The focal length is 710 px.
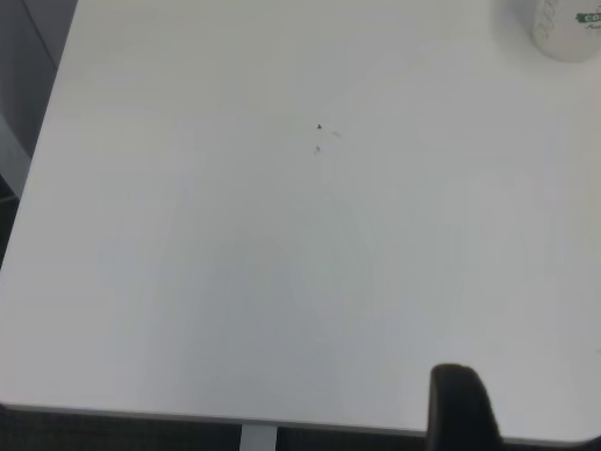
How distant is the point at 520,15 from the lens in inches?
24.42

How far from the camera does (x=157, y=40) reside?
0.618 meters

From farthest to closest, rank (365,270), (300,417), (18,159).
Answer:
1. (18,159)
2. (365,270)
3. (300,417)

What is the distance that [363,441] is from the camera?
126.6 centimetres

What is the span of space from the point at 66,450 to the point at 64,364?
88.9 centimetres

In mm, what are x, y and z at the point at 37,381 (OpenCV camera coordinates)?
(-174, 104, 481)

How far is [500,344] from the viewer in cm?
48.3

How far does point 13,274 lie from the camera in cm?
51.9

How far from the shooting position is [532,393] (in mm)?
466

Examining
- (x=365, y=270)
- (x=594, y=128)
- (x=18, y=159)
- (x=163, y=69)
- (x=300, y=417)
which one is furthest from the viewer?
(x=18, y=159)

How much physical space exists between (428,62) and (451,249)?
0.175 metres

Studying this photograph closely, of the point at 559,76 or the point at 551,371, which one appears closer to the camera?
the point at 551,371

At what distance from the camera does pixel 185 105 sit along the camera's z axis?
586mm

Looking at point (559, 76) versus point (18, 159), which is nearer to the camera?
point (559, 76)

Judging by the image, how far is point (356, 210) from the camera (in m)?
0.536

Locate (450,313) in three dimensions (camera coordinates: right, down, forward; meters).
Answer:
(0.105, 0.062, 0.494)

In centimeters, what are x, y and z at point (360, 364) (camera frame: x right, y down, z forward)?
(4.1, 9.5, 47.9)

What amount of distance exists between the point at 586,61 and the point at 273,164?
276 mm

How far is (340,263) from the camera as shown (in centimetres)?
51.5

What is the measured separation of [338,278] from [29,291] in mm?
218

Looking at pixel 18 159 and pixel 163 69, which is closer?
pixel 163 69

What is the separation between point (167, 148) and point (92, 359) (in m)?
0.175

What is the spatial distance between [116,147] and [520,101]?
324 mm
